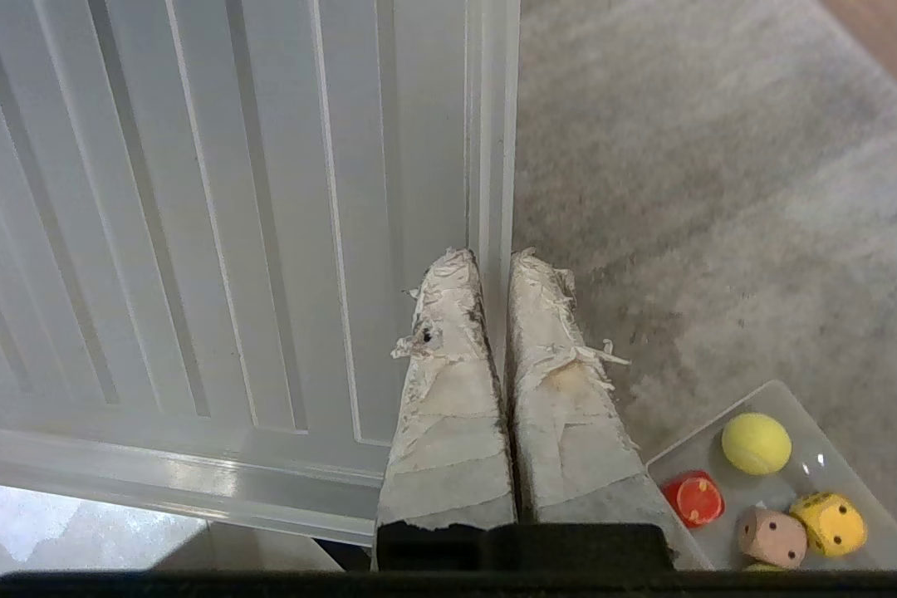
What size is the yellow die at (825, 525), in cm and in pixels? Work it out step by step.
Actual size ~ 5.4 cm
Endpoints: (808, 536), (855, 509)
Size in the image = sqrt((855 - 808)**2 + (536 - 509)**2) = 54 px
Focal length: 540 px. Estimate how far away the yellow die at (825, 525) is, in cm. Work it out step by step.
Depth = focal length * actual size / size in the image = 540 * 5.4 / 54 = 54.0 cm
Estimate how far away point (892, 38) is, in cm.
74.4
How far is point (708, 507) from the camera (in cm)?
55.3
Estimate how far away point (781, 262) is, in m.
0.668
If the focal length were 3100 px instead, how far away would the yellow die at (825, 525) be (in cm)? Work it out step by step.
Depth = focal length * actual size / size in the image = 3100 * 5.4 / 54 = 310.0 cm
